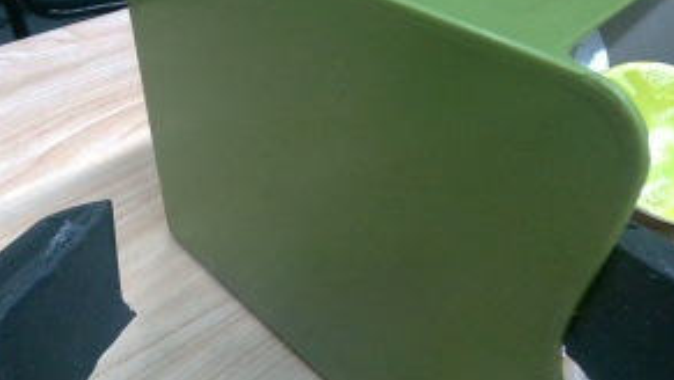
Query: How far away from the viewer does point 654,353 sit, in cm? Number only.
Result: 7.3
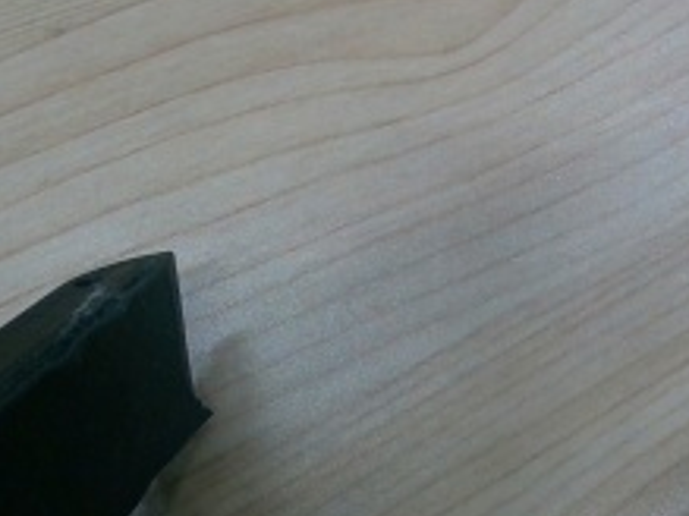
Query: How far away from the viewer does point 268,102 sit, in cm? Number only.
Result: 12.2
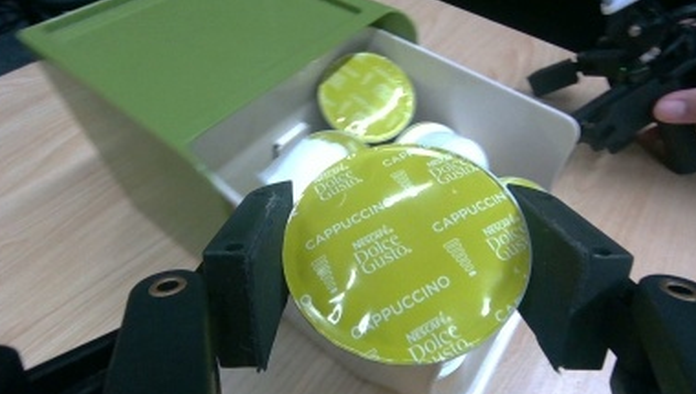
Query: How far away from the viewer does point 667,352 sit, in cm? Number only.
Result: 5.4
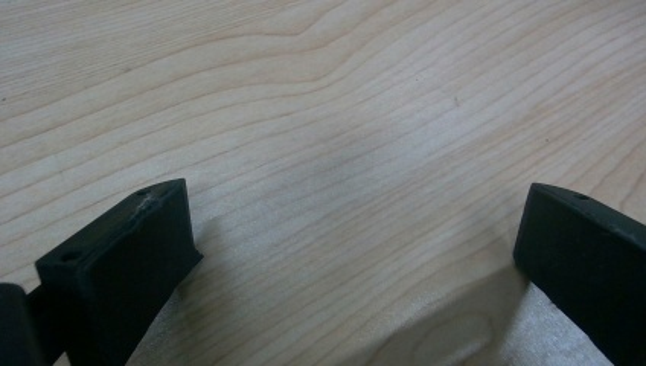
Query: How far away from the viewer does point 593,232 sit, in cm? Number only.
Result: 6.3
